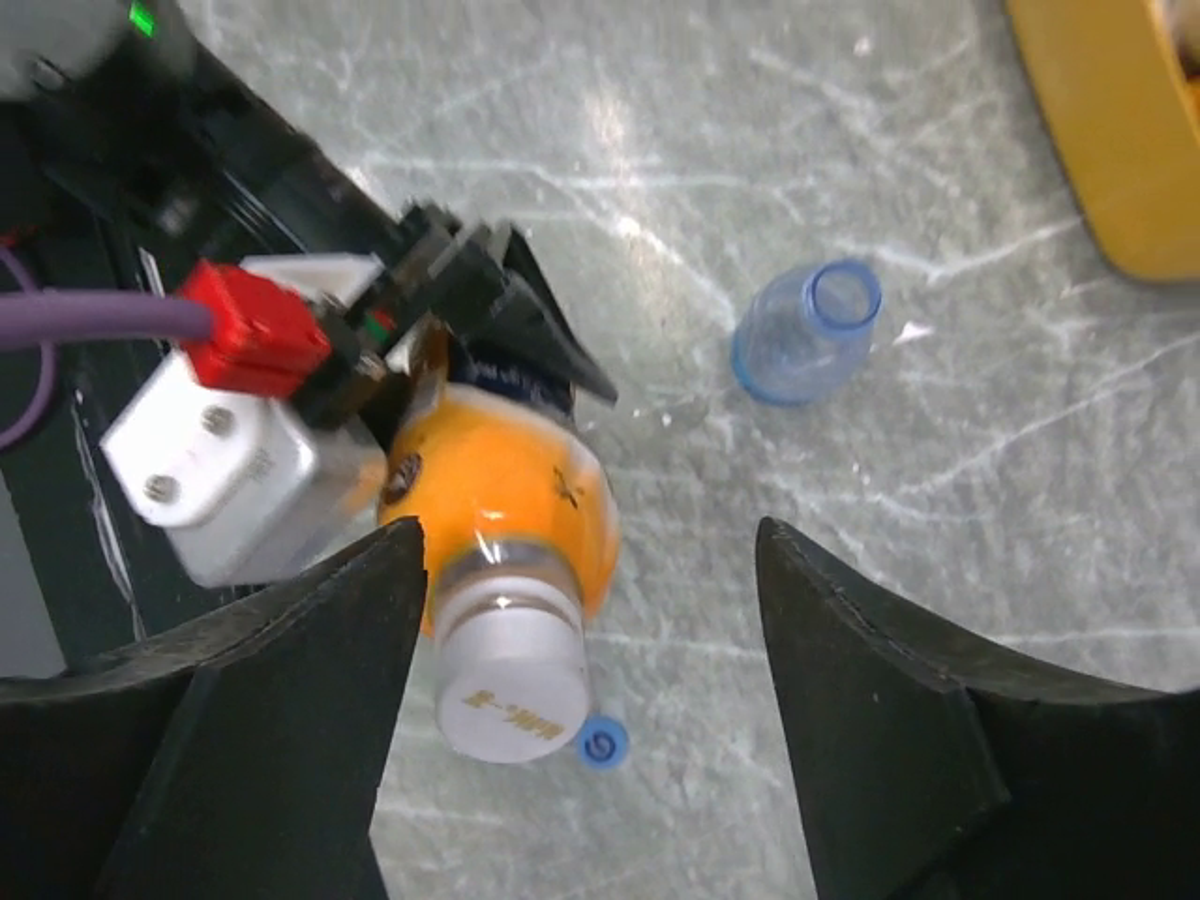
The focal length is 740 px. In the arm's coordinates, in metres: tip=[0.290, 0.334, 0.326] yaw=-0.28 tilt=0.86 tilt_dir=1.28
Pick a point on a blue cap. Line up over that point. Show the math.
Blue cap: pixel (600, 745)
Spot straight below the gripper: (591, 522)
Error right in the picture ~ -0.003 m
Error up in the picture ~ -0.174 m
Picture right, in the arm's axes = (cos(yaw), sin(yaw)) = (cos(-0.28), sin(-0.28)) = (0.961, -0.276)
Picture up, in the arm's axes = (-sin(yaw), cos(yaw)) = (0.276, 0.961)
Move = error right * picture right + error up * picture up = -0.003 * (0.961, -0.276) + (-0.174) * (0.276, 0.961) = (-0.051, -0.166) m
New position = tip + move = (0.290, 0.334) + (-0.051, -0.166) = (0.239, 0.168) m
Distance to move = sqrt((-0.051)**2 + (-0.166)**2) = 0.174 m
Lined up before moving (within 0.02 m)? 0.174 >= 0.02, so no
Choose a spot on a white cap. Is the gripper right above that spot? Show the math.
White cap: pixel (507, 685)
Spot straight below the gripper: (591, 522)
Error right in the picture ~ -0.014 m
Error up in the picture ~ -0.026 m
Picture right, in the arm's axes = (cos(yaw), sin(yaw)) = (cos(-0.28), sin(-0.28)) = (0.961, -0.276)
Picture up, in the arm's axes = (-sin(yaw), cos(yaw)) = (0.276, 0.961)
Move = error right * picture right + error up * picture up = -0.014 * (0.961, -0.276) + (-0.026) * (0.276, 0.961) = (-0.021, -0.021) m
New position = tip + move = (0.290, 0.334) + (-0.021, -0.021) = (0.269, 0.313) m
Distance to move = sqrt((-0.021)**2 + (-0.021)**2) = 0.030 m
Lined up (within 0.02 m)? 0.030 >= 0.02, so no
